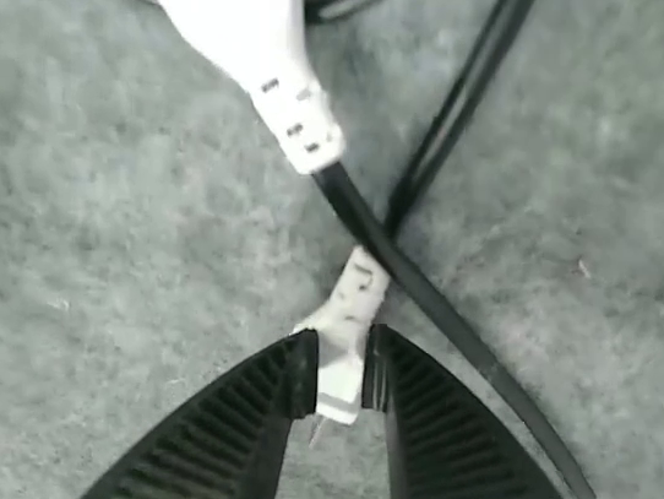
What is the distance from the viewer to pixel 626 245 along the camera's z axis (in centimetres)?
11.3

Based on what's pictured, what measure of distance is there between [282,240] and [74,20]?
54mm

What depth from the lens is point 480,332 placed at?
0.417 ft

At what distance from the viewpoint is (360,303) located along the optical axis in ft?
0.388

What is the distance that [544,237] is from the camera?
0.113 metres

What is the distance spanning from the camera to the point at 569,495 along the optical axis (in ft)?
0.514

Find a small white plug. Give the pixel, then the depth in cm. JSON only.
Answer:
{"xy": [354, 285], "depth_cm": 11.8}

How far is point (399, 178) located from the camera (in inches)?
4.26

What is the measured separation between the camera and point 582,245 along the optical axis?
4.49 inches

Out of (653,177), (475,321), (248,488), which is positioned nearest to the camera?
(248,488)

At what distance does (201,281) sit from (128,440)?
5.9cm

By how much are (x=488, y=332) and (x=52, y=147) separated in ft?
0.326

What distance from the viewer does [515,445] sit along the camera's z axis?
0.293 ft

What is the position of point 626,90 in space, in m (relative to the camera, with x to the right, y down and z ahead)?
(0.053, -0.029, 0.097)

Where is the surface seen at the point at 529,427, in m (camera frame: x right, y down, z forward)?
(0.051, 0.046, 0.140)

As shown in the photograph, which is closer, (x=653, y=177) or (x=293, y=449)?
(x=653, y=177)

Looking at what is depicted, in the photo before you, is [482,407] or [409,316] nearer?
[482,407]
